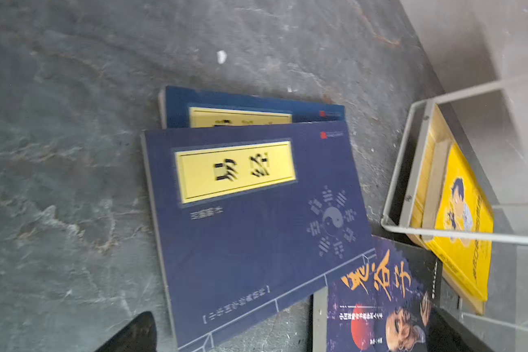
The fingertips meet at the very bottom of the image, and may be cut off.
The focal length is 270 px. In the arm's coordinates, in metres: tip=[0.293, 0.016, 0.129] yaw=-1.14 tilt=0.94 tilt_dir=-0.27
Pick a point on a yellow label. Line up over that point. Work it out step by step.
Yellow label: pixel (215, 171)
Where the gripper would land: (187, 288)
Gap right in the picture ≈ 0.013 m
Gap up in the picture ≈ 0.069 m
Picture right, in the arm's axes = (cos(yaw), sin(yaw)) = (cos(-1.14), sin(-1.14)) = (0.418, -0.909)
Picture up, in the arm's axes = (-sin(yaw), cos(yaw)) = (0.909, 0.418)
Move = gap right × picture right + gap up × picture up = 0.013 × (0.418, -0.909) + 0.069 × (0.909, 0.418) = (0.068, 0.017) m
Goal = tip + move = (0.293, 0.016) + (0.068, 0.017) = (0.361, 0.033) m
Length of the move = √(0.068² + 0.017²) = 0.070 m
Already lined up (within 0.02 m)? 0.070 ≥ 0.02, so no
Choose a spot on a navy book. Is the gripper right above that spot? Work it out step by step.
Navy book: pixel (261, 224)
Where the gripper would land: (187, 288)
Gap right in the picture ≈ 0.052 m
Gap up in the picture ≈ 0.037 m
Picture right, in the arm's axes = (cos(yaw), sin(yaw)) = (cos(-1.14), sin(-1.14)) = (0.418, -0.909)
Picture up, in the arm's axes = (-sin(yaw), cos(yaw)) = (0.909, 0.418)
Move = gap right × picture right + gap up × picture up = 0.052 × (0.418, -0.909) + 0.037 × (0.909, 0.418) = (0.055, -0.032) m
Goal = tip + move = (0.293, 0.016) + (0.055, -0.032) = (0.348, -0.016) m
Length of the move = √(0.055² + (-0.032)²) = 0.064 m
Lined up (within 0.02 m)? 0.064 ≥ 0.02, so no
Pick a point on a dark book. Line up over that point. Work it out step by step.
Dark book: pixel (188, 107)
Where the gripper would land: (187, 288)
Gap right in the picture ≈ -0.007 m
Gap up in the picture ≈ 0.108 m
Picture right, in the arm's axes = (cos(yaw), sin(yaw)) = (cos(-1.14), sin(-1.14)) = (0.418, -0.909)
Picture up, in the arm's axes = (-sin(yaw), cos(yaw)) = (0.909, 0.418)
Move = gap right × picture right + gap up × picture up = -0.007 × (0.418, -0.909) + 0.108 × (0.909, 0.418) = (0.095, 0.052) m
Goal = tip + move = (0.293, 0.016) + (0.095, 0.052) = (0.388, 0.068) m
Length of the move = √(0.095² + 0.052²) = 0.108 m
Already lined up (within 0.02 m)? 0.108 ≥ 0.02, so no
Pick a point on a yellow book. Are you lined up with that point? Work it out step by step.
Yellow book: pixel (457, 209)
Where the gripper would land: (187, 288)
Gap right in the picture ≈ 0.360 m
Gap up in the picture ≈ 0.060 m
Picture right, in the arm's axes = (cos(yaw), sin(yaw)) = (cos(-1.14), sin(-1.14)) = (0.418, -0.909)
Picture up, in the arm's axes = (-sin(yaw), cos(yaw)) = (0.909, 0.418)
Move = gap right × picture right + gap up × picture up = 0.360 × (0.418, -0.909) + 0.060 × (0.909, 0.418) = (0.205, -0.302) m
Goal = tip + move = (0.293, 0.016) + (0.205, -0.302) = (0.498, -0.286) m
Length of the move = √(0.205² + (-0.302)²) = 0.365 m
Lined up (within 0.02 m)? 0.365 ≥ 0.02, so no
